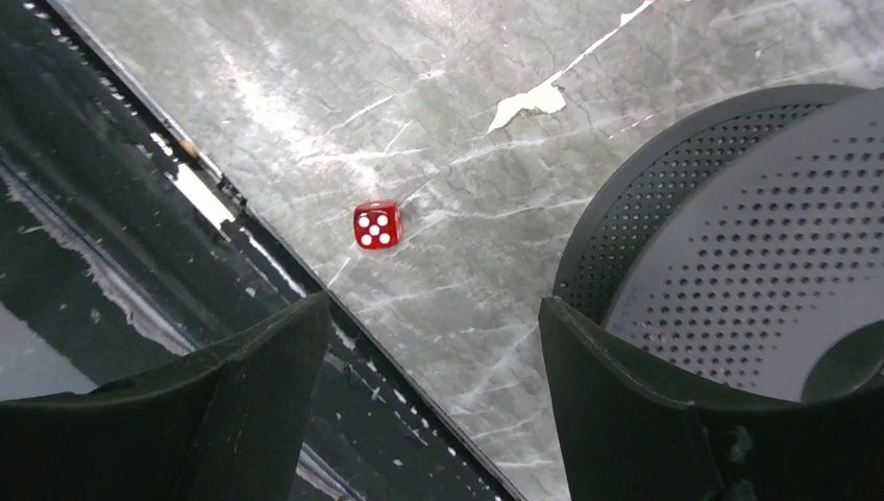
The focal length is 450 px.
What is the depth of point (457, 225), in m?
0.20
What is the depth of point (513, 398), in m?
0.23
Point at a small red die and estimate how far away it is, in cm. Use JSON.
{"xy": [375, 214], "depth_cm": 18.5}
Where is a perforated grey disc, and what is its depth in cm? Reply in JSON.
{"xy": [753, 284], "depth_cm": 13.7}
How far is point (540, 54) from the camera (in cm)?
18.1
